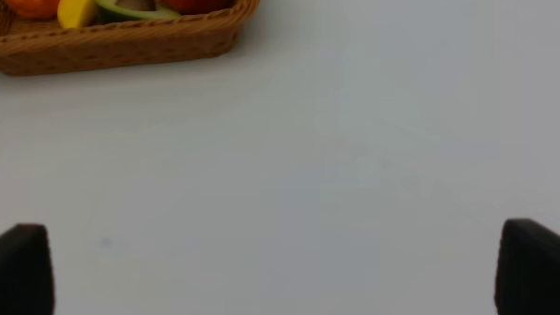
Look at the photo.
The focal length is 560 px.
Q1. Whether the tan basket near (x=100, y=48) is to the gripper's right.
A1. no

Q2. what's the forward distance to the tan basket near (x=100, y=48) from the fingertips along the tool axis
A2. Something like 39.0 centimetres.

